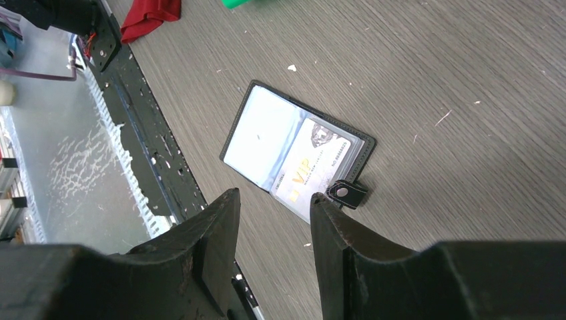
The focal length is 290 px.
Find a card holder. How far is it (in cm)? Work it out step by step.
Position in the image: (294, 149)
Opposite edges: (277, 199), (321, 112)
Size in the image = sqrt((321 - 277)^2 + (199 - 112)^2) = 97 px
Physical size: about 9.8 cm
Depth = focal length * physical size / size in the image = 290 * 9.8 / 97 = 29.3 cm
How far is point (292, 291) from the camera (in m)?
0.30
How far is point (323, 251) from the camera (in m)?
0.10
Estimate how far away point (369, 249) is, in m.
0.07
